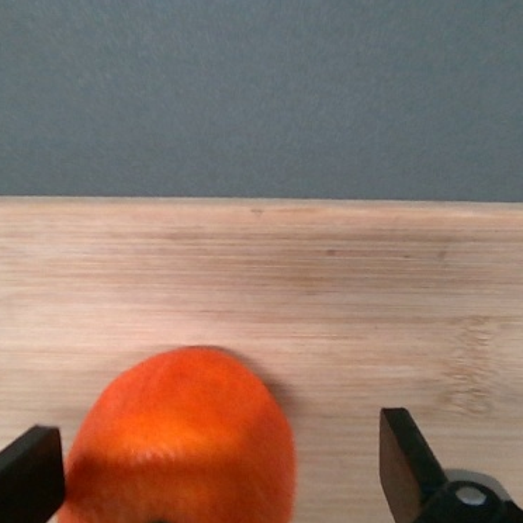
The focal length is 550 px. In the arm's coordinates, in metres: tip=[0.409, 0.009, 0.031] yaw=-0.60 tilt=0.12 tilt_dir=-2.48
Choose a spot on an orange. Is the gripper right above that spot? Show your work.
Orange: at (183, 461)
Spot straight below the gripper: (223, 445)
Gap right in the image: about -0.007 m
Gap up in the image: about 0.011 m (measured parallel to the ground, though from here the point appears below the landing spot)
Image right, in the arm's axes = (cos(yaw), sin(yaw)) = (cos(-0.60), sin(-0.60)) = (0.825, -0.565)
Image up, in the arm's axes = (-sin(yaw), cos(yaw)) = (0.565, 0.825)
Move = gap right * image right + gap up * image up = -0.007 * (0.825, -0.565) + 0.011 * (0.565, 0.825) = (0.000, 0.013) m
Target = tip + move = (0.409, 0.009) + (0.000, 0.013) = (0.409, 0.022) m
Distance to move = sqrt(0.000^2 + 0.013^2) = 0.013 m
Lined up (within 0.02 m)? 0.013 < 0.02, so yes
